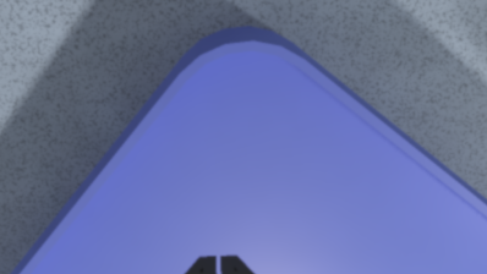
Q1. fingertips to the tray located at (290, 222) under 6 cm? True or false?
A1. False

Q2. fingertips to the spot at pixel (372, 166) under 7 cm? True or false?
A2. False

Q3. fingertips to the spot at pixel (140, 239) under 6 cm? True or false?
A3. False

